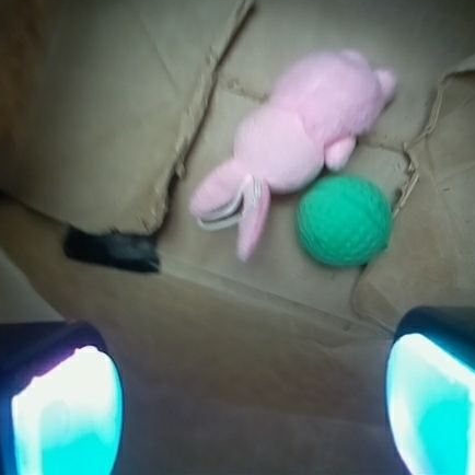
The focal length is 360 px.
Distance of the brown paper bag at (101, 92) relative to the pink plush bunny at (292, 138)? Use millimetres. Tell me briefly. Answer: I get 104 millimetres.
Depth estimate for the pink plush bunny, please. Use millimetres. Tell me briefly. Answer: It's roughly 137 millimetres from the lens.
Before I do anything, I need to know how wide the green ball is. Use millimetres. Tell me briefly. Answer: Probably around 38 millimetres.
